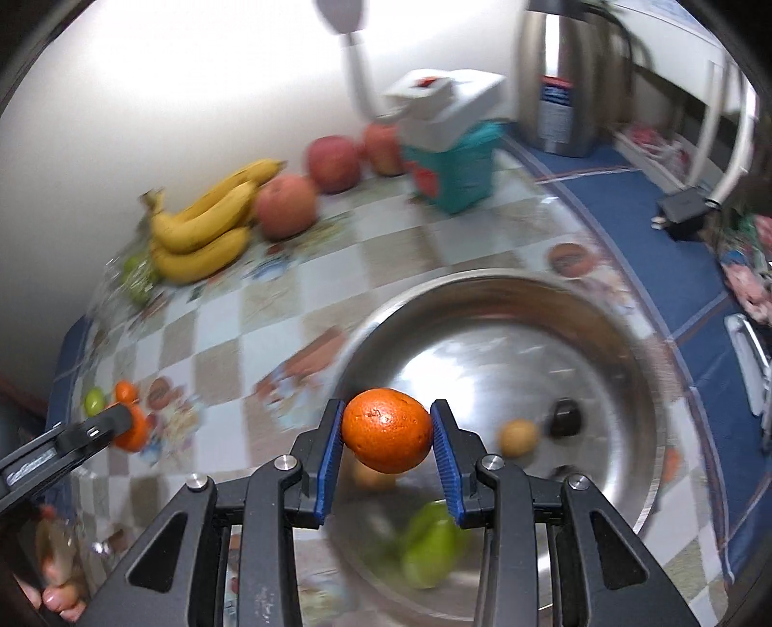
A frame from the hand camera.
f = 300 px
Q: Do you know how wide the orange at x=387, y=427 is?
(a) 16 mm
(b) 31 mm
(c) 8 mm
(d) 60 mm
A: (b) 31 mm
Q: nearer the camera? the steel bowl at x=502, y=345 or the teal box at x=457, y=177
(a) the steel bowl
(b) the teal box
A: (a) the steel bowl
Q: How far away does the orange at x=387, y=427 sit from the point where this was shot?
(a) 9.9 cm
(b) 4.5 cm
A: (a) 9.9 cm
